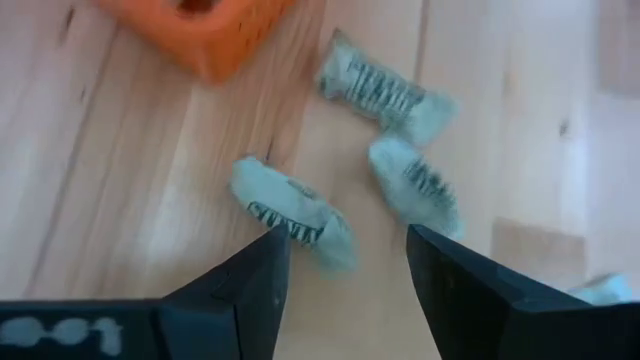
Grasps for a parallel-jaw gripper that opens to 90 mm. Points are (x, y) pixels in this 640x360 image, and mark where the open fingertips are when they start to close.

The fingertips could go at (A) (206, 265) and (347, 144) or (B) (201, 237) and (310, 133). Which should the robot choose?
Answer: B

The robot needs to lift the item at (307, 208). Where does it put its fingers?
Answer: [[214, 264], [331, 137]]

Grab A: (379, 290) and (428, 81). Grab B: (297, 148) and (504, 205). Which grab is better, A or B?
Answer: B

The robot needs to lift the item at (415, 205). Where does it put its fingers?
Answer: [[370, 224], [440, 159]]

